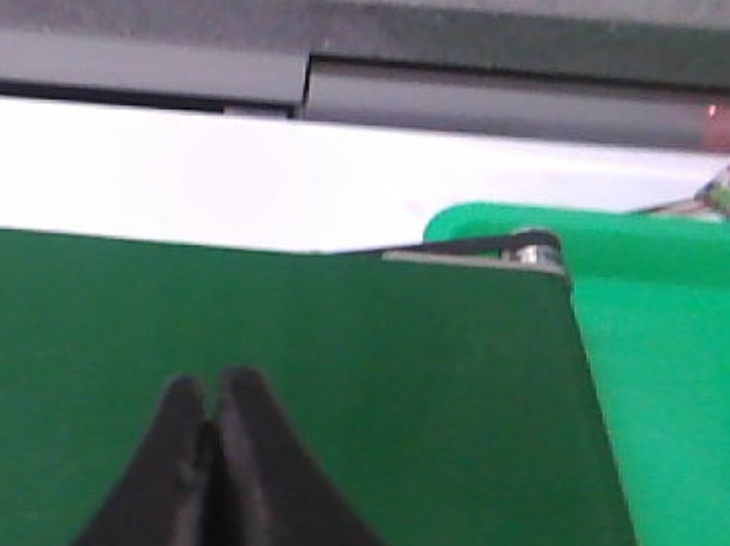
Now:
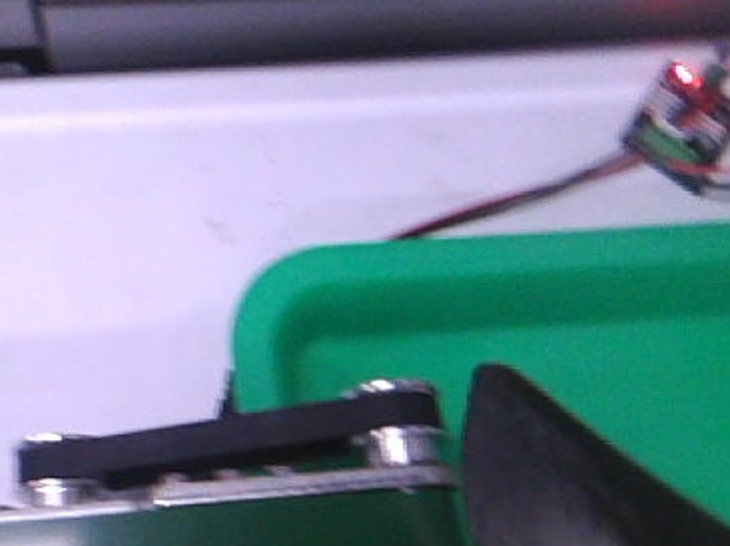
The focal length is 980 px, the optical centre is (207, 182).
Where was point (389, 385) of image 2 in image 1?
[528, 229]
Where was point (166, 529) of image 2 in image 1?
[391, 268]
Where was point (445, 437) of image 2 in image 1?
[562, 265]
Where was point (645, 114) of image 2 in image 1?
[713, 184]
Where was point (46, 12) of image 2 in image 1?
[310, 76]
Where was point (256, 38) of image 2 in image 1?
[442, 113]
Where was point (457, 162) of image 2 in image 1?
[578, 194]
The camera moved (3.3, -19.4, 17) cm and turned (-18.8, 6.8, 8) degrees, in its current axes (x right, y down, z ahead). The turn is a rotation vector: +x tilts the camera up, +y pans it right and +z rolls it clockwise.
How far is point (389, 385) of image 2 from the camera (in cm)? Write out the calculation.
Same point in image 1: (528, 229)
Lens distortion: small
Without the rotation = (528, 229) rotated by (18.8, -6.8, -8) degrees = (395, -134)
Parallax in y = -134 - 385 = -519 px
Pixels from centre = -134 - 182 = -316 px
Depth = (focal length · move down - pixels from centre · move ahead) / parallax = (980 · (-19.4) - (-316) · 17) / (-519) = (-19012 - (-5372)) / (-519) = -13640 / (-519) = 26.3 cm
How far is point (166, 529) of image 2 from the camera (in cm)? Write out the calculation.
Same point in image 1: (391, 268)
Lens distortion: small
Without the rotation = (391, 268) rotated by (18.8, -6.8, -8) degrees = (263, -76)
Parallax in y = -76 - 529 = -605 px
Pixels from centre = -76 - 182 = -258 px
Depth = (focal length · move down - pixels from centre · move ahead) / parallax = (980 · (-19.4) - (-258) · 17) / (-605) = (-19012 - (-4386)) / (-605) = -14626 / (-605) = 24.2 cm
